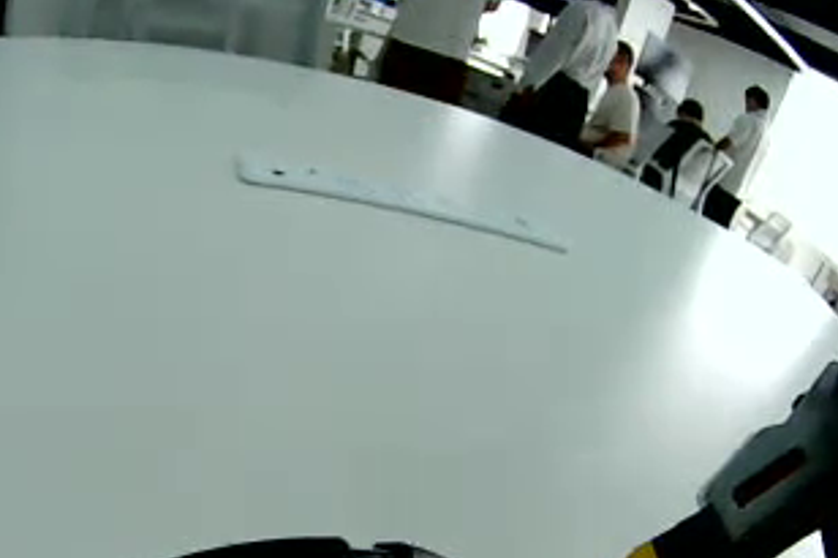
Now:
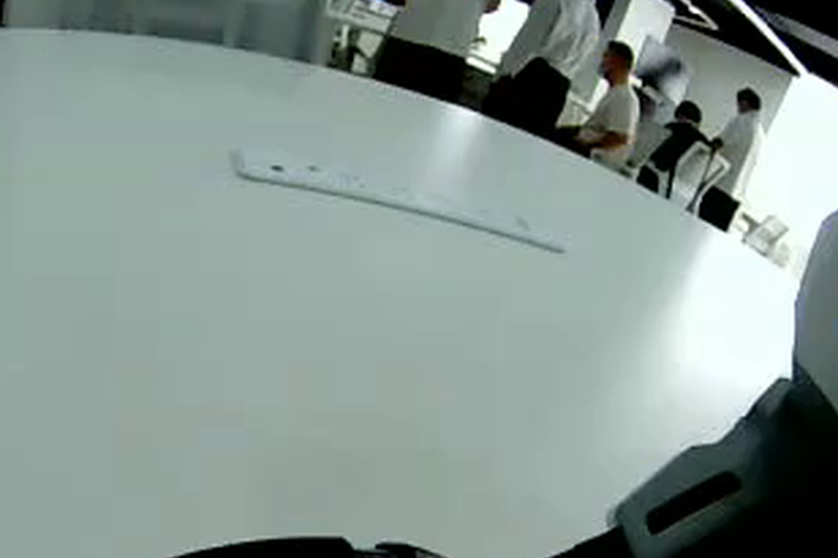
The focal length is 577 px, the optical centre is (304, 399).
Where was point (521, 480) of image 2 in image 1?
[526, 480]
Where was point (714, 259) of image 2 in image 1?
[718, 258]
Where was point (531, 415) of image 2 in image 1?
[537, 414]
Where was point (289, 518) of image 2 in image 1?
[292, 520]
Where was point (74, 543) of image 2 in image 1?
[75, 546]
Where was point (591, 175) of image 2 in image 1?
[595, 176]
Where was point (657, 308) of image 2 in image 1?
[662, 307]
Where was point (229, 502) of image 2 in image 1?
[232, 504]
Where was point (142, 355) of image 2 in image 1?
[144, 358]
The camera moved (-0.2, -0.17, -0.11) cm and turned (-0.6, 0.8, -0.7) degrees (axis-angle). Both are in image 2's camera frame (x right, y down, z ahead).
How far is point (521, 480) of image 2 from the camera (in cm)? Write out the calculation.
In image 1: (526, 480)
Lens distortion: too large to triangulate
Depth by eye ≈ 21.8 cm
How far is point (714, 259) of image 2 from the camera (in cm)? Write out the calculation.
In image 1: (718, 258)
Lens distortion: too large to triangulate
Depth by eye ≈ 64.4 cm
